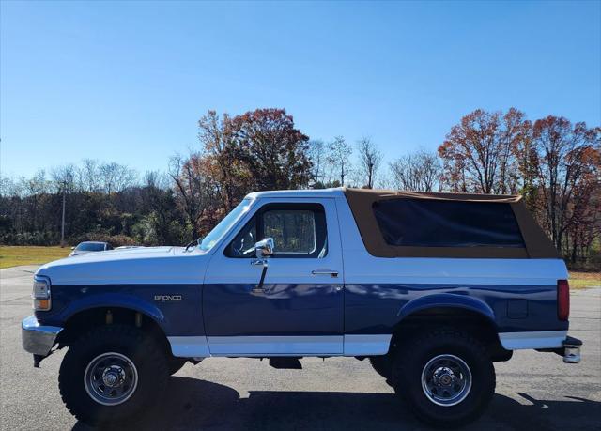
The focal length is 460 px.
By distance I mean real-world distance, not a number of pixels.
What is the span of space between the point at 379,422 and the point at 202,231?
2930 cm

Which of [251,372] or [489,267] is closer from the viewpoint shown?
[489,267]

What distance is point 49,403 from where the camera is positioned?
16.0 feet

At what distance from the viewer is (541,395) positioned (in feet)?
17.9

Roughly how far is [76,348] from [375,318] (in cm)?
280

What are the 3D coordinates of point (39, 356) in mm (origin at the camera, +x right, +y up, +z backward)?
(-2485, -1343, -4414)

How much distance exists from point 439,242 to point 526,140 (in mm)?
37966

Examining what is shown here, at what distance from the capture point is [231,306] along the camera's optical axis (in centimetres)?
434

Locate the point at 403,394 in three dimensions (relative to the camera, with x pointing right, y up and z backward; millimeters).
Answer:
(984, -1717, -4430)

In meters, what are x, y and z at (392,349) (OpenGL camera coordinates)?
(0.94, -1.38, -4.74)

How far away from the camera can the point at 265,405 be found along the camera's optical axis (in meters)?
4.98

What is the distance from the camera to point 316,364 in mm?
6641

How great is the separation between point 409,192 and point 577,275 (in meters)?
28.2

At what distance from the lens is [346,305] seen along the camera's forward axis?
4.38 metres

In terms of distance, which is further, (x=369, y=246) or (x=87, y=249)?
(x=87, y=249)

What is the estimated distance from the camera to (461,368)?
176 inches

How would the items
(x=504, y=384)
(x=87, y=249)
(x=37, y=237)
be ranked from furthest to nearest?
1. (x=37, y=237)
2. (x=87, y=249)
3. (x=504, y=384)

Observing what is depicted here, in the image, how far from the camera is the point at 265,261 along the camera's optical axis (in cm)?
440

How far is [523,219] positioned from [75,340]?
183 inches

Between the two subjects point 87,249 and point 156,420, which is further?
point 87,249

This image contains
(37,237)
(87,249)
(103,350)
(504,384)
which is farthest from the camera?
(37,237)

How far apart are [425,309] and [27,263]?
24.4m

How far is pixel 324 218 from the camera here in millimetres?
4672
